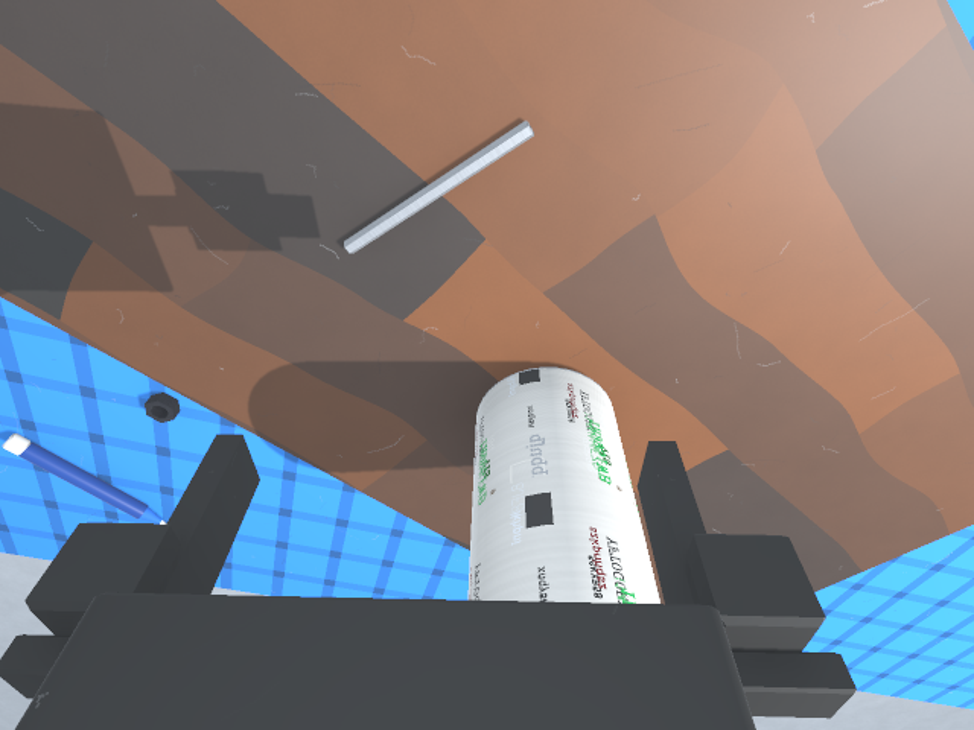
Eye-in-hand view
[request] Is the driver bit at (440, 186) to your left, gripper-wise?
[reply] Yes.
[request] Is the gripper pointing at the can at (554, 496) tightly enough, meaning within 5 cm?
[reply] No.
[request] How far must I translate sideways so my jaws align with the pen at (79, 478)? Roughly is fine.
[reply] Left 21 cm.
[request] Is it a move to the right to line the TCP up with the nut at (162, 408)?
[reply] No.
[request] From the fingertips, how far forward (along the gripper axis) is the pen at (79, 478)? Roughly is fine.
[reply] 11 cm.
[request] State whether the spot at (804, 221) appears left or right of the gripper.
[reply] Right.
